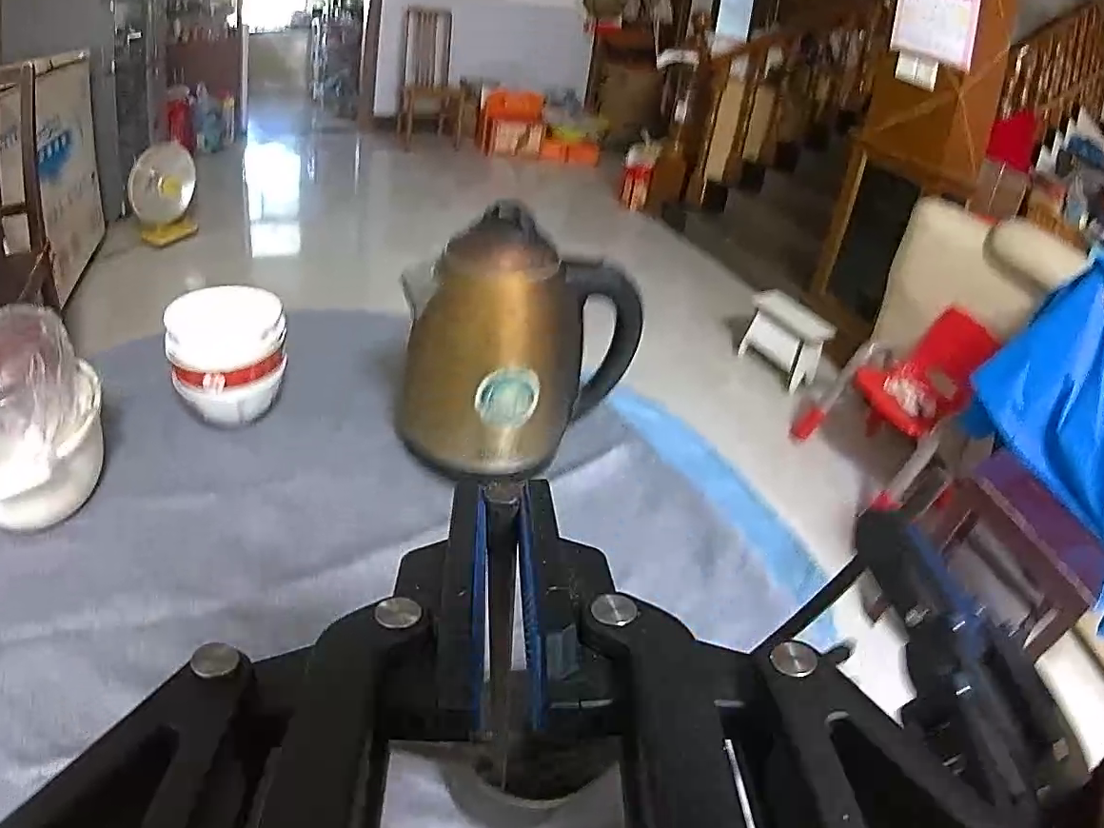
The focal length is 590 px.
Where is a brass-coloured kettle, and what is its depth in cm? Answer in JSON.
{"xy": [494, 352], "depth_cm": 45.7}
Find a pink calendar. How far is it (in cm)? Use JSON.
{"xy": [934, 0], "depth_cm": 129.3}
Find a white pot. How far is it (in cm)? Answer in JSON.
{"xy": [18, 447], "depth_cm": 33.2}
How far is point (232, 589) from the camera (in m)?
0.385
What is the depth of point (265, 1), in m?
3.576
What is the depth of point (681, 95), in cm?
289.4
